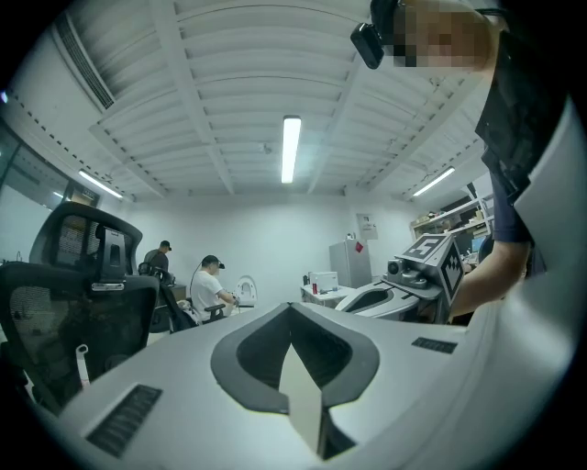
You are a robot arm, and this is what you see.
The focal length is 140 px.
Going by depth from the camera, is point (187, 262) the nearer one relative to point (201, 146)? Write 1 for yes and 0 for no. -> 0
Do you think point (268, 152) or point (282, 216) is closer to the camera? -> Point (268, 152).
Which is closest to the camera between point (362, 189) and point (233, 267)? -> Point (233, 267).
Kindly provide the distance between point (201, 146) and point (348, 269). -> Approx. 3.13 m.
